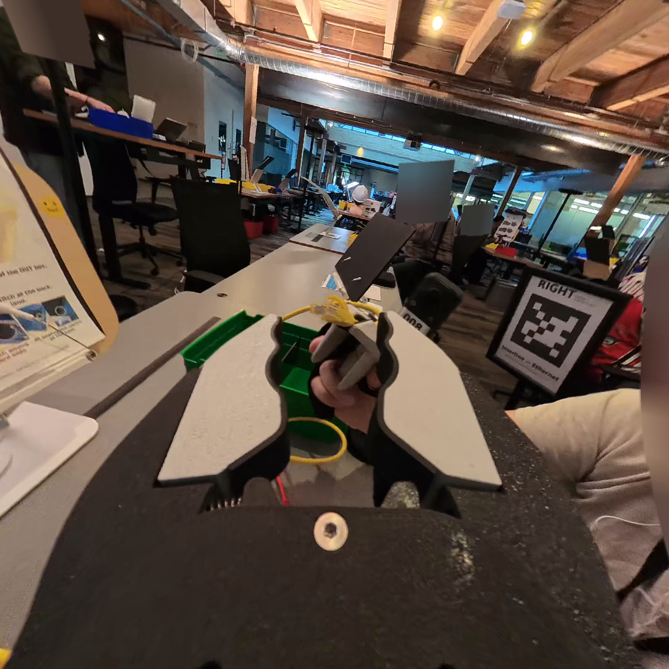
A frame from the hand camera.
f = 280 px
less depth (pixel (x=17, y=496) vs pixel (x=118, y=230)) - pixel (x=17, y=496)
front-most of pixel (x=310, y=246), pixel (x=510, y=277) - pixel (x=310, y=246)
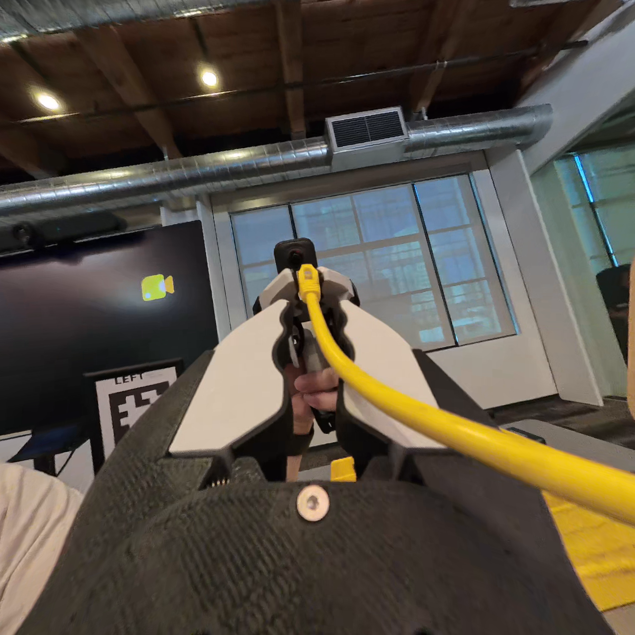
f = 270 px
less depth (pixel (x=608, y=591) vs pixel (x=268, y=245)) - pixel (x=608, y=591)
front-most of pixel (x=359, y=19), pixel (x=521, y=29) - pixel (x=359, y=19)
